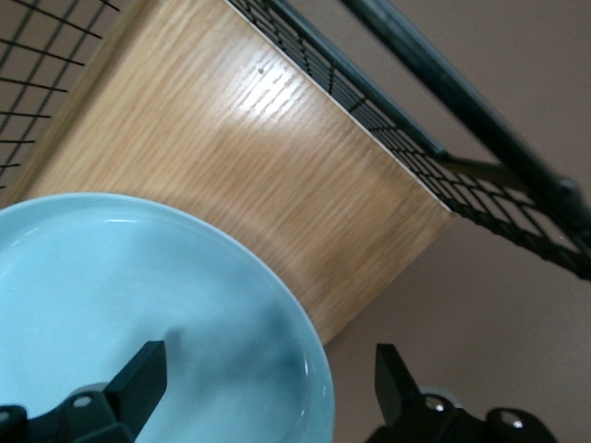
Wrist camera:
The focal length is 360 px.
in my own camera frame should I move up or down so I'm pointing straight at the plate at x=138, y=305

Needs to go up.

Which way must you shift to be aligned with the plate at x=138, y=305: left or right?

Left, judging by the image.

